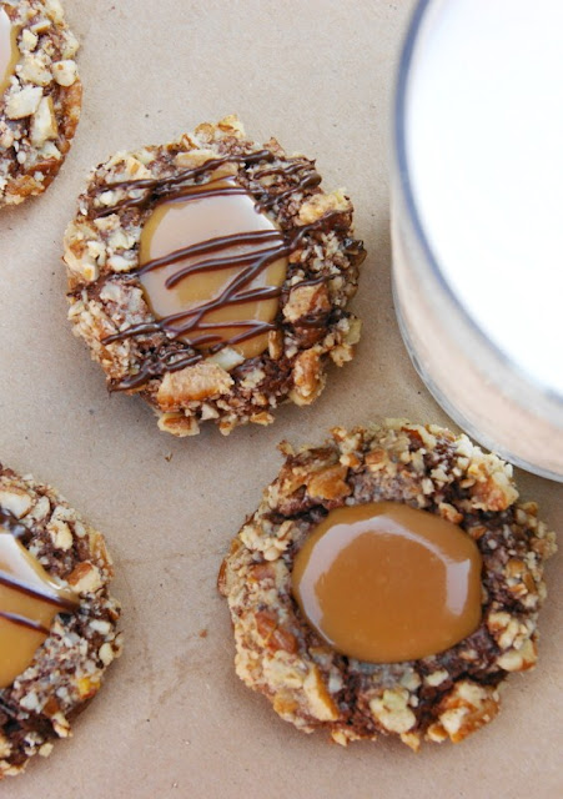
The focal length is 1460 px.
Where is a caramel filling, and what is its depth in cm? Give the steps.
Location: (388, 582)
Opposite edges: (293, 569), (478, 594)
Size in the image = sqrt((478 - 293)^2 + (594 - 569)^2) = 187 px
Actual size ≈ 3.1 cm
Depth = focal length * actual size / size in the image = 1460 * 3.1 / 187 = 24.2 cm
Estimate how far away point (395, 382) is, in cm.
27.0
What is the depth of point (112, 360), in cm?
25.7
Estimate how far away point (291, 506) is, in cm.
25.2
